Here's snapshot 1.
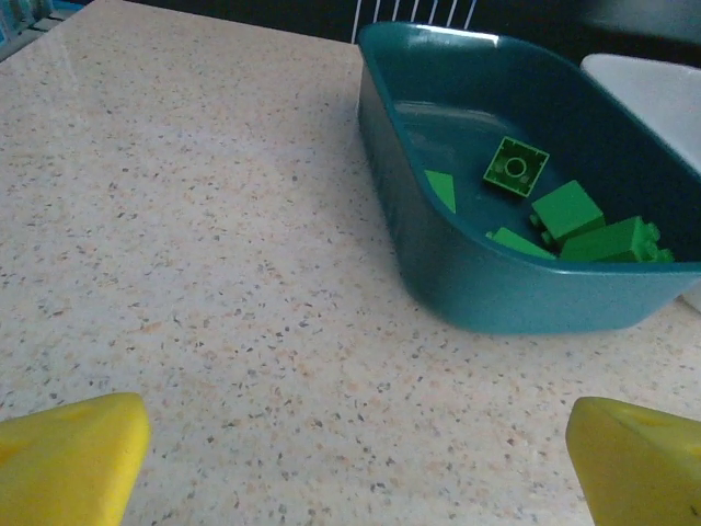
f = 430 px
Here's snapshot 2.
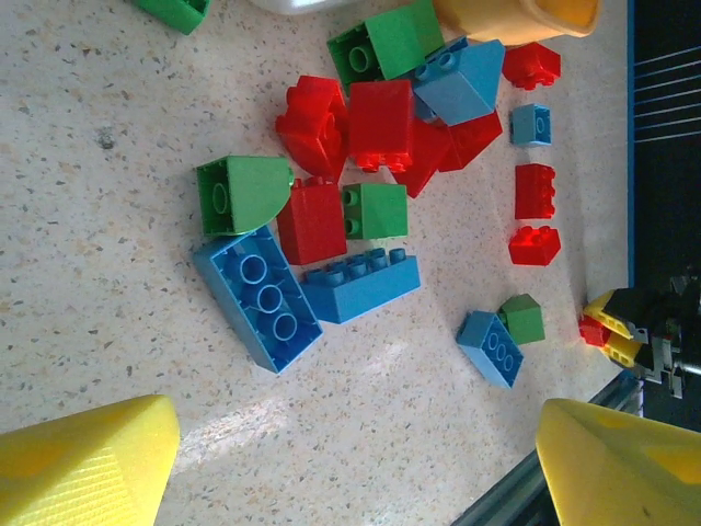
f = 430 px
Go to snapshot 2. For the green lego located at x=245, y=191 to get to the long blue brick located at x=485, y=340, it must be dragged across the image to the right.
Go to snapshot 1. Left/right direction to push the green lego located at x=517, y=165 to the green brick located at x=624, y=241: right.
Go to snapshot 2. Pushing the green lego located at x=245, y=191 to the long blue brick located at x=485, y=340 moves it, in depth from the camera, farther
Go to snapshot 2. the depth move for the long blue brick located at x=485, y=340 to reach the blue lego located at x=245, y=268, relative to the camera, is closer
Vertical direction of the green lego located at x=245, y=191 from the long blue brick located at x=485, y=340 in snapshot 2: up
